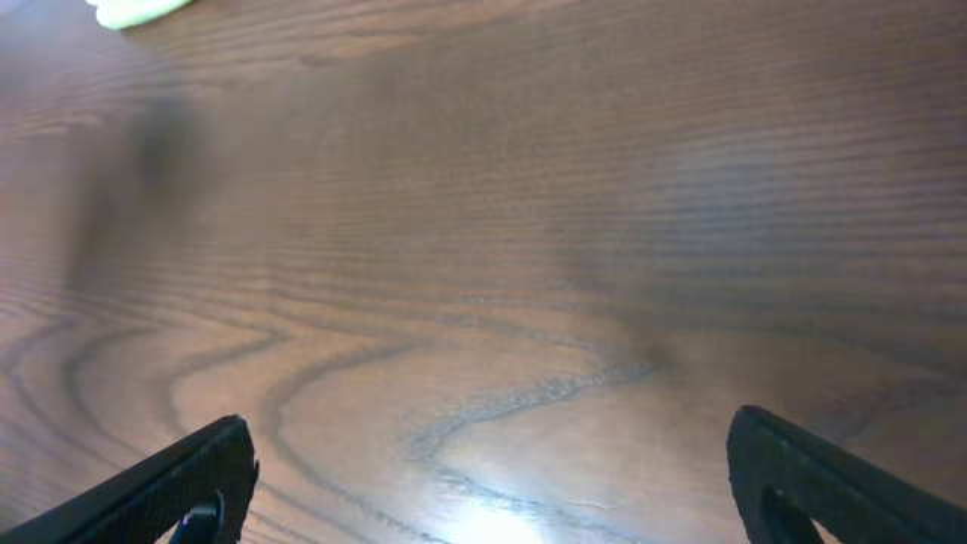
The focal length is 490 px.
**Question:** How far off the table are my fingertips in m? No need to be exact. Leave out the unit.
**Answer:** 0.10

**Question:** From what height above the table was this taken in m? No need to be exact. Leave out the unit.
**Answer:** 0.19

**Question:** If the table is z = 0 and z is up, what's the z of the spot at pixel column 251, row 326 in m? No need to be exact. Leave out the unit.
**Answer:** 0.00

